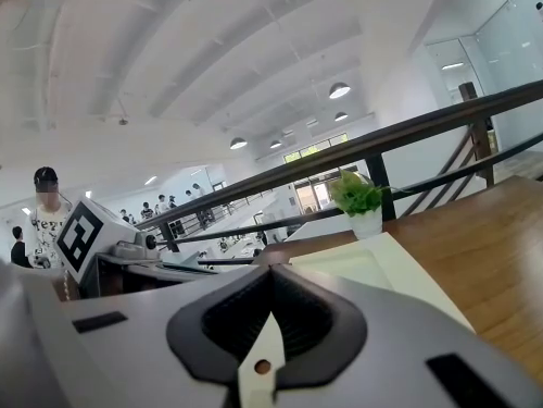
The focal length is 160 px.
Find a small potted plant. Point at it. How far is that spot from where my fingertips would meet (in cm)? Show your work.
Where the fingertips would meet: pixel (259, 263), depth ≈ 10.7 cm
Small potted plant: pixel (360, 204), depth ≈ 38.9 cm
Ahead = object depth - fingertip depth = 38.9 - 10.7 = 28.2 cm
Right of the fingertips ≈ 23.7 cm
Down from the fingertips ≈ -0.8 cm
Total distance = √(ahead² + right² + down²) = √(28.2² + 23.7² + (-0.8)²) = 36.8 cm
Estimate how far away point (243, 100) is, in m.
4.402
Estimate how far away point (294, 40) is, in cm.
281.0
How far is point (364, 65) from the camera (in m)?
3.513
